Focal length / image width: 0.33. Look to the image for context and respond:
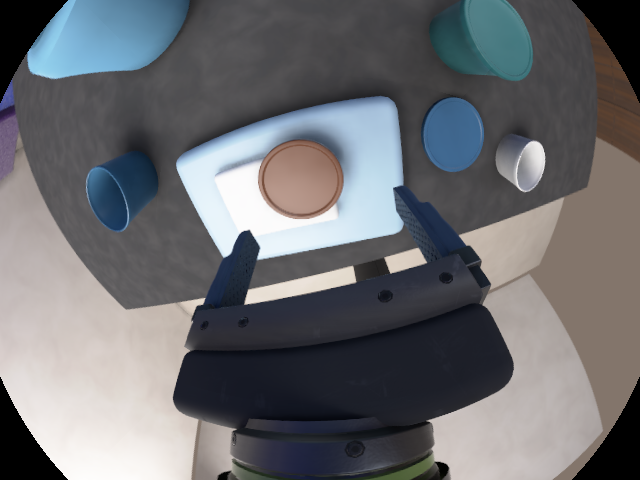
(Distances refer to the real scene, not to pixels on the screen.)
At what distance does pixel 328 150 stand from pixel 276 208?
0.091 metres

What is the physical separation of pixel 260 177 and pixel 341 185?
0.297 ft

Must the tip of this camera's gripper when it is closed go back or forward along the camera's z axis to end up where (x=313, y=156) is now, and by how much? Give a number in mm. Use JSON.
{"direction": "forward", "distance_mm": 55}

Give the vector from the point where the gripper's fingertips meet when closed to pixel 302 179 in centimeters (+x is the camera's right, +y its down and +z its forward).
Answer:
(-2.0, -5.1, 7.0)

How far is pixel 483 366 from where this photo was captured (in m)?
0.033

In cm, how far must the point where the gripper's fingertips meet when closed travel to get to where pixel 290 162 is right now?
9.5

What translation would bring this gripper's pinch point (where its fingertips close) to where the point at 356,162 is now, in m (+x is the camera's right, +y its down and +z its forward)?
(0.042, -0.076, 0.080)

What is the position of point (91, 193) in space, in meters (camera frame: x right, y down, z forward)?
(-0.358, -0.073, 0.180)

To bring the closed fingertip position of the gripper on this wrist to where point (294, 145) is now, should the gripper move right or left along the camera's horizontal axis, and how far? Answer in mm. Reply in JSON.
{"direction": "left", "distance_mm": 27}

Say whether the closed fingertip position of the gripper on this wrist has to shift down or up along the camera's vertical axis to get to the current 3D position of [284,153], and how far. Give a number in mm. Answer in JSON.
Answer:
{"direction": "up", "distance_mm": 75}

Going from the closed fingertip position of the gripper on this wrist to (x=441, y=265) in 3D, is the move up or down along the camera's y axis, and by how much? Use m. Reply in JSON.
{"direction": "down", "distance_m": 0.024}

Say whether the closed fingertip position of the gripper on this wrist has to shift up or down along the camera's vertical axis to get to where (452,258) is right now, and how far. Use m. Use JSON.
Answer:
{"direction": "down", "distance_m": 0.022}

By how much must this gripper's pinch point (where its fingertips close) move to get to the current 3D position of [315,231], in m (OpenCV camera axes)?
(-0.007, 0.004, 0.138)

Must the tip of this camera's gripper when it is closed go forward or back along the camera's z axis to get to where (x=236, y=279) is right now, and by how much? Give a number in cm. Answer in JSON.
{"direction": "back", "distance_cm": 3.2}

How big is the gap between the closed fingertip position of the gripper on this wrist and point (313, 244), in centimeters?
15.4

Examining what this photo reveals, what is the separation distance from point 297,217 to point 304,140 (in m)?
0.093

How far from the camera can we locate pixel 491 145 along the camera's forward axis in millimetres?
238

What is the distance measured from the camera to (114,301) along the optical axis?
1.052m

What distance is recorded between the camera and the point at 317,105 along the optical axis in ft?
0.726

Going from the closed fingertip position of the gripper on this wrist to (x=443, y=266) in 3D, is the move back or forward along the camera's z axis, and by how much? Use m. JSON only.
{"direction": "back", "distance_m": 0.093}
